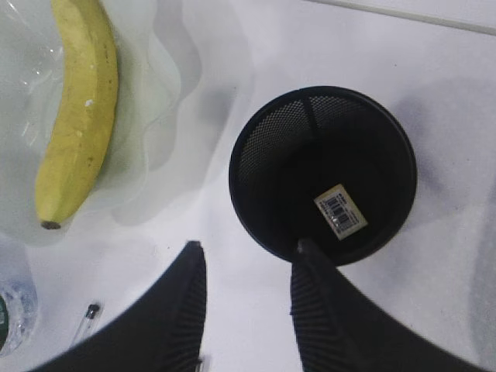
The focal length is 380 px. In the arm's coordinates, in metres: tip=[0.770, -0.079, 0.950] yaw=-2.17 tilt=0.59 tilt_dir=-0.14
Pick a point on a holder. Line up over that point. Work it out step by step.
Holder: at (271, 139)
Where the gripper would land: (278, 238)
Error right in the image: about -0.009 m
Error up in the image: about 0.053 m
Image right, in the arm's axes = (cos(yaw), sin(yaw)) = (cos(-2.17), sin(-2.17)) = (-0.564, -0.826)
Image up, in the arm's axes = (-sin(yaw), cos(yaw)) = (0.826, -0.564)
Move = error right * image right + error up * image up = -0.009 * (-0.564, -0.826) + 0.053 * (0.826, -0.564) = (0.049, -0.022) m
Goal = tip + move = (0.770, -0.079) + (0.049, -0.022) = (0.819, -0.101) m
Distance to move = sqrt(0.049^2 + (-0.022)^2) = 0.054 m
Lined up before the move (within 0.02 m)? 0.054 >= 0.02, so no
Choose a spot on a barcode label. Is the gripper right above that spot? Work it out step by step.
Barcode label: at (340, 211)
Where the gripper would land: (278, 238)
Error right in the image: about 0.025 m
Error up in the image: about 0.011 m
Image right, in the arm's axes = (cos(yaw), sin(yaw)) = (cos(-2.17), sin(-2.17)) = (-0.564, -0.826)
Image up, in the arm's axes = (-sin(yaw), cos(yaw)) = (0.826, -0.564)
Move = error right * image right + error up * image up = 0.025 * (-0.564, -0.826) + 0.011 * (0.826, -0.564) = (-0.005, -0.027) m
Goal = tip + move = (0.770, -0.079) + (-0.005, -0.027) = (0.765, -0.106) m
Distance to move = sqrt((-0.005)^2 + (-0.027)^2) = 0.027 m
Lined up (within 0.02 m)? 0.027 >= 0.02, so no
